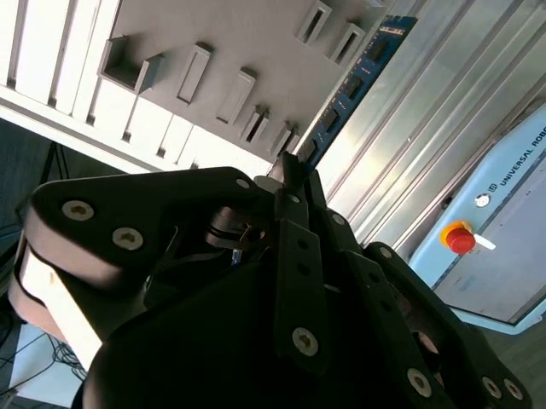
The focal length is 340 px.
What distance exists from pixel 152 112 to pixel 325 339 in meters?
0.341

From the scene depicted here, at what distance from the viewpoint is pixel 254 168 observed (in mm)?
390

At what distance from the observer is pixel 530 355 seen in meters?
2.047

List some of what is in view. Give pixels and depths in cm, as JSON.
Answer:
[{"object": "ram", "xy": [353, 81], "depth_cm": 15.2}, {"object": "tray", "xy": [213, 43], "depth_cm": 31.7}]

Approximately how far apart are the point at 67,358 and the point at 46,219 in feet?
6.473

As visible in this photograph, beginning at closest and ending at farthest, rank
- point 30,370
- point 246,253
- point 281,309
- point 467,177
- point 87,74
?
point 281,309, point 246,253, point 87,74, point 467,177, point 30,370

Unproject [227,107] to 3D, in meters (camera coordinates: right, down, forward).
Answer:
(-0.045, -0.095, 0.340)

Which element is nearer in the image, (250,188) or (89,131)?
(250,188)

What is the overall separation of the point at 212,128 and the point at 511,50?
308mm

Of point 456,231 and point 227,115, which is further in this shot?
point 456,231

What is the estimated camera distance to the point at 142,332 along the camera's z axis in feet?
0.198

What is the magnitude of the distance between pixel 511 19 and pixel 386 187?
20.0cm

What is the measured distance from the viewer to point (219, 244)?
11.1 cm

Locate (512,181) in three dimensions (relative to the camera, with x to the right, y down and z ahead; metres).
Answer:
(0.259, -0.023, 0.361)

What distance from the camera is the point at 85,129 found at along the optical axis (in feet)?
1.199

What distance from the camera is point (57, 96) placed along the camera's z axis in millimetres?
348

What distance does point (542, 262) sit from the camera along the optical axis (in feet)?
1.414

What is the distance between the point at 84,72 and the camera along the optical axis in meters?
0.335
